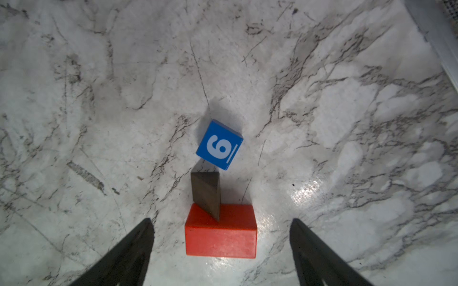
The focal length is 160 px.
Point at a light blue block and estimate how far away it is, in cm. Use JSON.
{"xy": [221, 141], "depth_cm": 13.0}
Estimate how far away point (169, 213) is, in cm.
16.5
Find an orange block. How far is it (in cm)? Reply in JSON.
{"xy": [226, 237], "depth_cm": 13.4}
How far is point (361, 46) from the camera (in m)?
0.124
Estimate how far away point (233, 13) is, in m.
0.123
